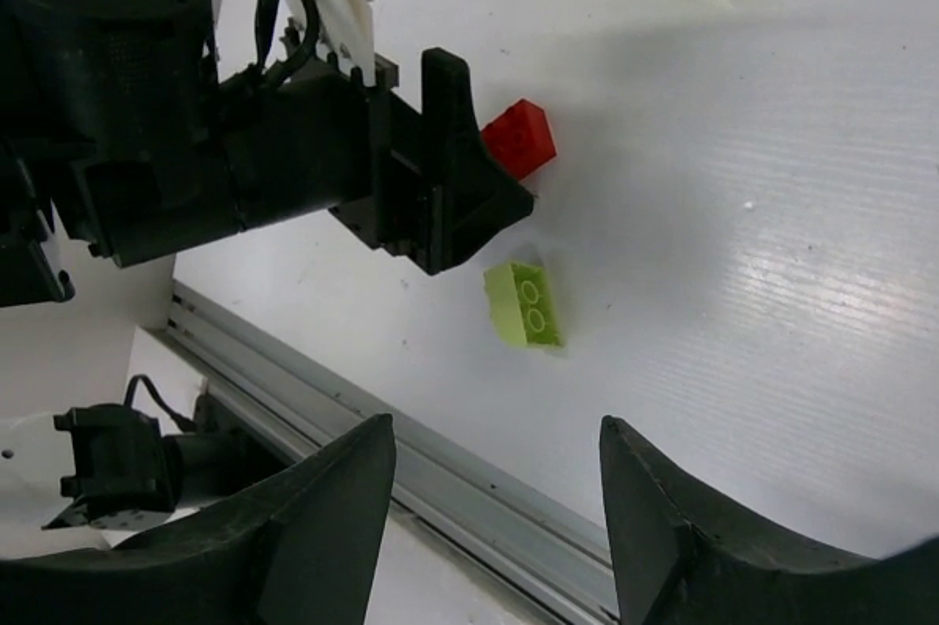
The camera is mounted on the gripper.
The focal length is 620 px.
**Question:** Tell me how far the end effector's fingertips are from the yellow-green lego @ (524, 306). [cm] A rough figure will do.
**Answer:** Around 18cm

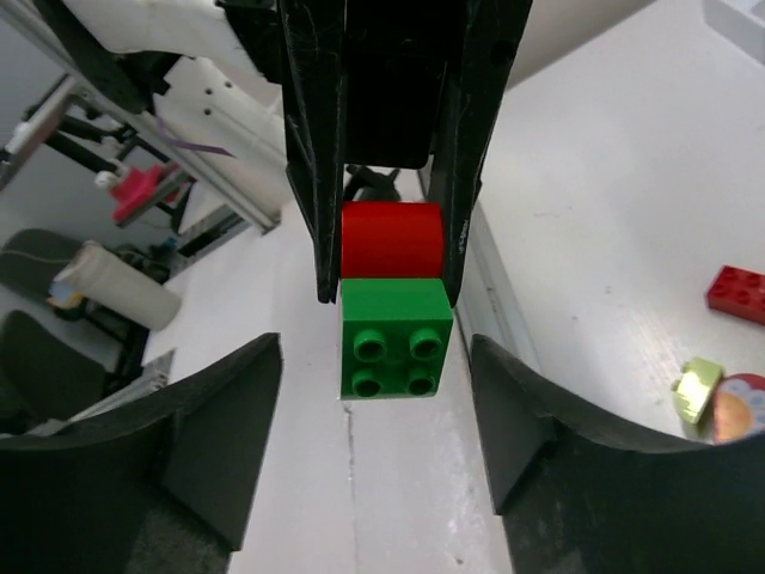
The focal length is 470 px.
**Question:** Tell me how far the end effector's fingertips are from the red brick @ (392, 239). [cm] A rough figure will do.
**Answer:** Around 3cm

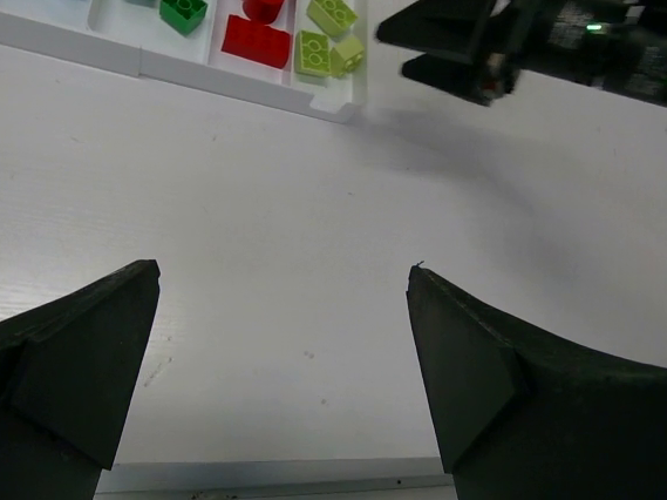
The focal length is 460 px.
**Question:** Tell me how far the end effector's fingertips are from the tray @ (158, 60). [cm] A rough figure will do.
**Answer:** Around 31cm

